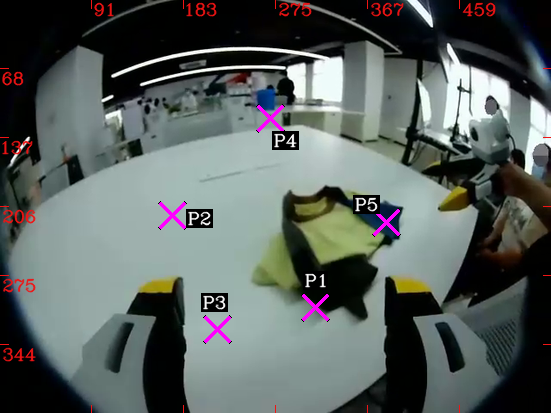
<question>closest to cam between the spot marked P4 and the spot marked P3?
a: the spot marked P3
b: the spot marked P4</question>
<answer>a</answer>
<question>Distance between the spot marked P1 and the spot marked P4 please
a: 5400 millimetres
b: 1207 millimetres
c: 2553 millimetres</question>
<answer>c</answer>
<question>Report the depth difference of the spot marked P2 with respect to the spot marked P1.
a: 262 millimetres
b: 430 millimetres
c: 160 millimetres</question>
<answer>c</answer>
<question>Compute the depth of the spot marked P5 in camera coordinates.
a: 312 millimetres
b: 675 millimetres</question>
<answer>a</answer>
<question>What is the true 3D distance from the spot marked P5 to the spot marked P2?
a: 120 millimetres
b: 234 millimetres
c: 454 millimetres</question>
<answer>c</answer>
